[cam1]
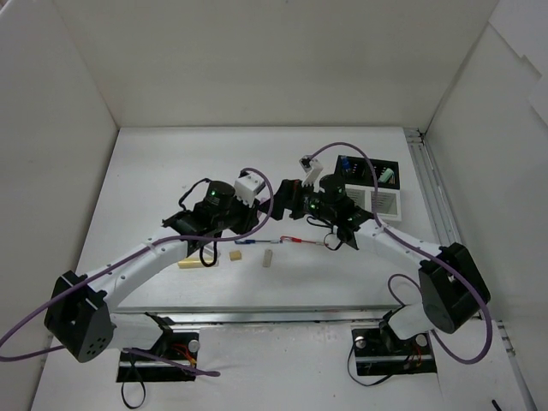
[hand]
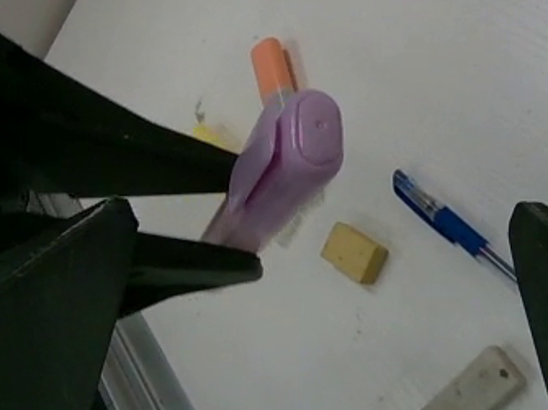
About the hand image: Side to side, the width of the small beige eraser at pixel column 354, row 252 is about 0.03 m.
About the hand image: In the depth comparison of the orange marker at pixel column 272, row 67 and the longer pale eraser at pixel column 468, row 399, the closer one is the longer pale eraser.
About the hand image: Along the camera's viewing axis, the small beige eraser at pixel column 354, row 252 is 0.35 m out.
